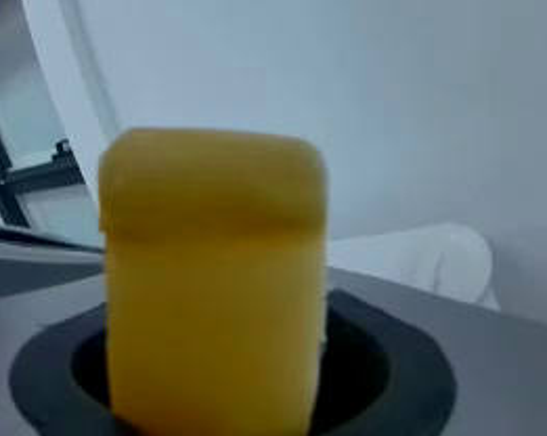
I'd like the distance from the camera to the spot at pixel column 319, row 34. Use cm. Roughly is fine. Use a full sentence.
From where the picture was taken, the spot at pixel column 319, row 34 is about 45 cm away.
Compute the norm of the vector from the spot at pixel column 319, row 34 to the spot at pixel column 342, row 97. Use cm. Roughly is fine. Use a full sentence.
From the spot at pixel column 319, row 34 to the spot at pixel column 342, row 97 it is 11 cm.
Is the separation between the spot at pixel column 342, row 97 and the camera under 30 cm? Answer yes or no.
no
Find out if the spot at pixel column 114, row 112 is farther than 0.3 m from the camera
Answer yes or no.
yes
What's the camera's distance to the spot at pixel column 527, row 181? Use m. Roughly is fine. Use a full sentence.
Seen from the camera, the spot at pixel column 527, row 181 lies at a depth of 0.53 m.
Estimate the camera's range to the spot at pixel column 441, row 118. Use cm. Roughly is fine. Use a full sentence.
The distance between the lens and the spot at pixel column 441, row 118 is 50 cm.
